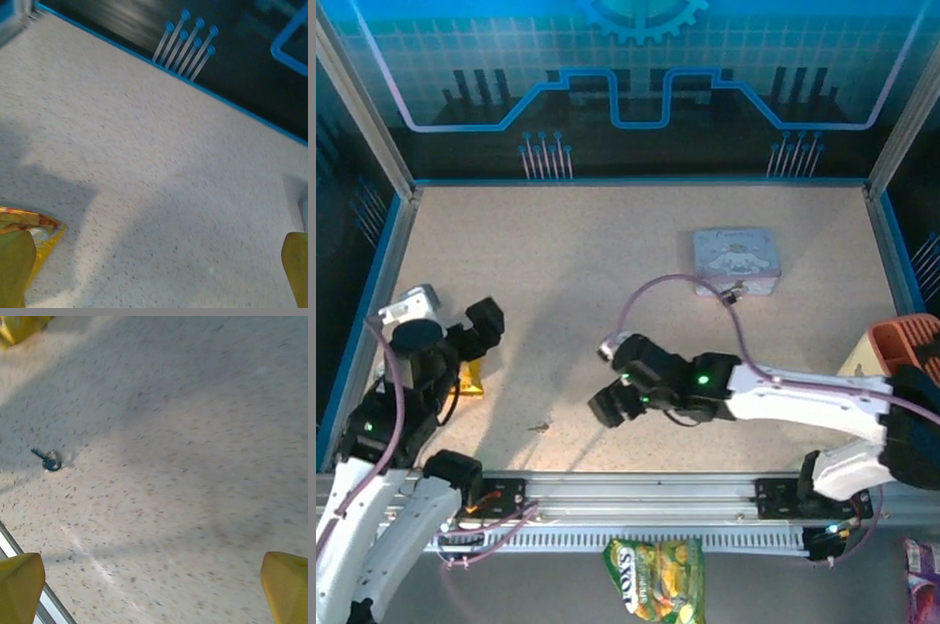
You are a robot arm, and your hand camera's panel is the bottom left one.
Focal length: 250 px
<question>Please say whether the key near x=48, y=461 lies to the right of the robot's hand.</question>
<answer>Nope.</answer>
<question>How far ahead of your fingertips is the key near x=48, y=461, counting only the way the gripper faces in centimeters? Leave out the unit.</question>
<answer>16.7</answer>
